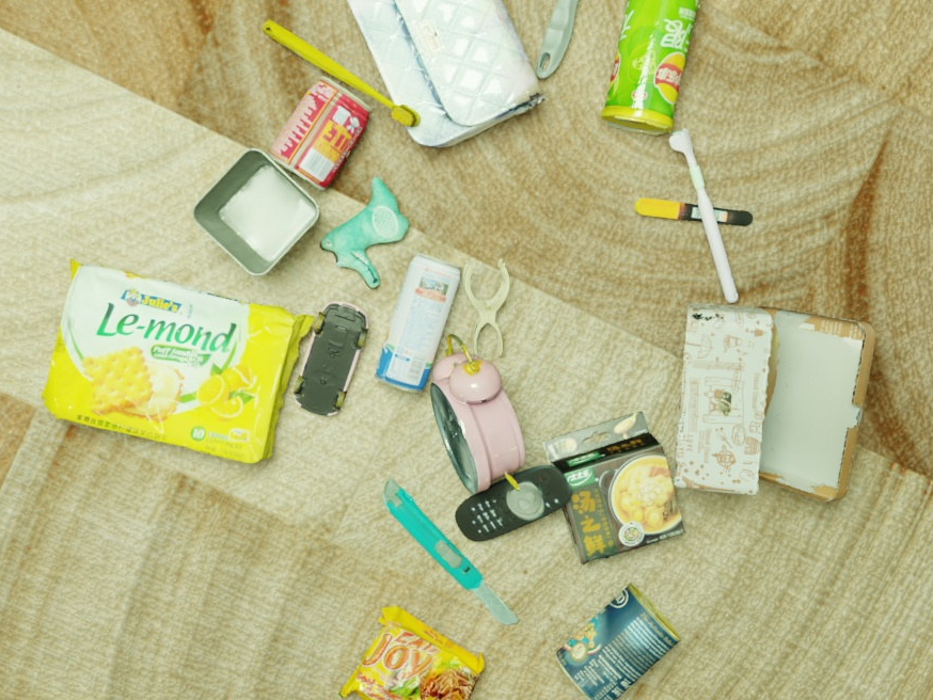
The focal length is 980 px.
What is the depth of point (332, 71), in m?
0.936
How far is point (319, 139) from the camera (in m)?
0.923
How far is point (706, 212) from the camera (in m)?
0.979
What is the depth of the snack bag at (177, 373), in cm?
97.3
